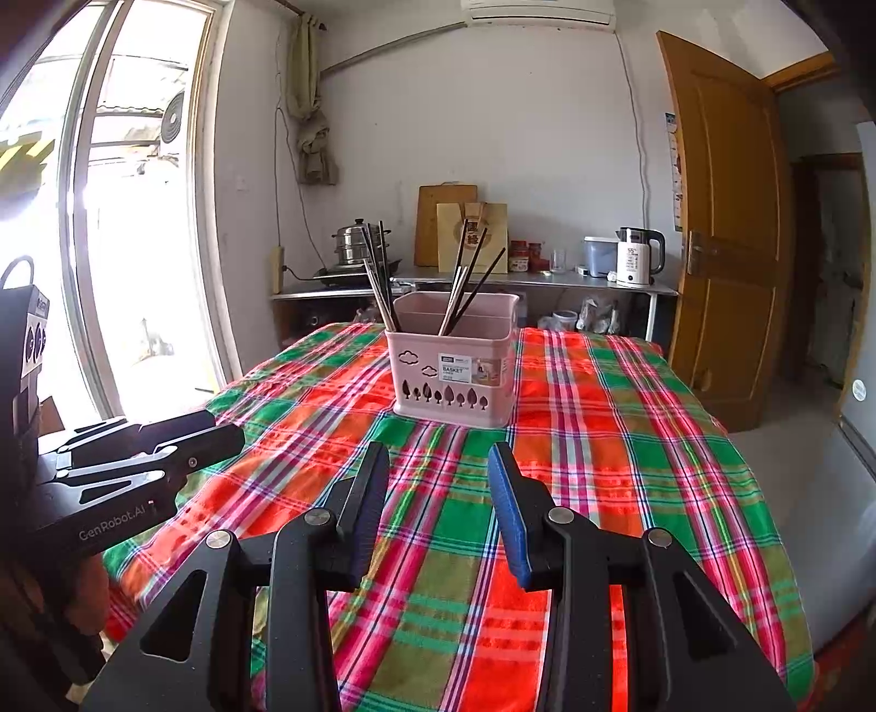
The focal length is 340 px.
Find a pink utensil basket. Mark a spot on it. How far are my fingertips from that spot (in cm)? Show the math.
Where the fingertips would meet: at (438, 460), depth ≈ 12.9 cm
Pink utensil basket: at (457, 379), depth ≈ 37.9 cm
Ahead = object depth - fingertip depth = 37.9 - 12.9 = 25.0 cm
Right of the fingertips ≈ 2.4 cm
Down from the fingertips ≈ -2.4 cm
Distance = √(ahead² + right² + down²) = √(25.0² + 2.4² + (-2.4)²) = 25.2 cm
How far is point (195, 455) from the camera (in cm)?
12.6
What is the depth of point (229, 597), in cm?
4.9
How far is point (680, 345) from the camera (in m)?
1.169
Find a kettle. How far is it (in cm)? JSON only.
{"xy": [634, 248], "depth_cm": 107.0}
